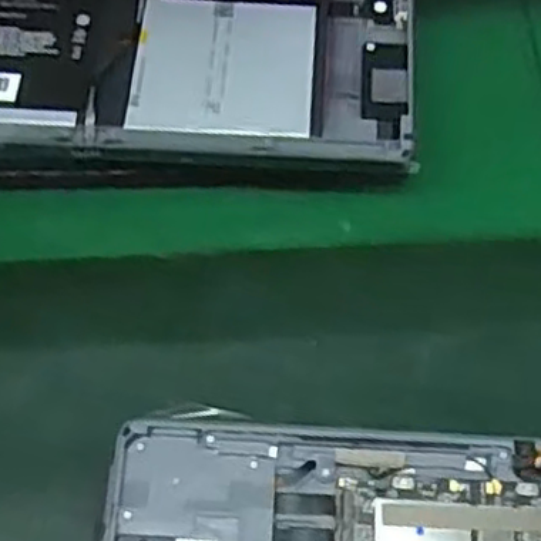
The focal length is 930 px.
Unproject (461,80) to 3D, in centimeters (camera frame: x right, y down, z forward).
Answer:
(8.3, -8.2, 41.0)

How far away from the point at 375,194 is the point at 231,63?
8.1 centimetres

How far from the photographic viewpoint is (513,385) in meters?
0.327

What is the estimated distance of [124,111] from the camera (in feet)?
1.236

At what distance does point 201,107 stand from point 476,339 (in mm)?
143

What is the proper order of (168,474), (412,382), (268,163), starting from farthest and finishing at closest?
1. (268,163)
2. (412,382)
3. (168,474)

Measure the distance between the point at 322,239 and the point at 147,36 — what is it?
11.6cm

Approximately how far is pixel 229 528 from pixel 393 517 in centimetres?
5.0

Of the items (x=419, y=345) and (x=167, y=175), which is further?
(x=167, y=175)

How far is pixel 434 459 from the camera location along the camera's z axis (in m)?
0.289

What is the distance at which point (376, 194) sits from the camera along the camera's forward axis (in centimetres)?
38.1

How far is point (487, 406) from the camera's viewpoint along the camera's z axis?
322mm

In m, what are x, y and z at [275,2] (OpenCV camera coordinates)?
(0.002, -0.116, 0.412)

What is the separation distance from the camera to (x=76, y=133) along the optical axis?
14.64 inches

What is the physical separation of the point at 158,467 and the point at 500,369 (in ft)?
0.421

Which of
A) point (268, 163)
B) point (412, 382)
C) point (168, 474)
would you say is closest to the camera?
point (168, 474)

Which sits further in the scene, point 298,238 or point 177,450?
point 298,238

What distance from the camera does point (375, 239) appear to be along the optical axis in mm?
373

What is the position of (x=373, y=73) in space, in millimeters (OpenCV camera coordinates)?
(42, -80, 389)

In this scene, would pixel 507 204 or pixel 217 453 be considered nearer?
pixel 217 453

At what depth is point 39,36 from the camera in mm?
400

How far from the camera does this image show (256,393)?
322 millimetres

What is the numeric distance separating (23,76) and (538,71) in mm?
222
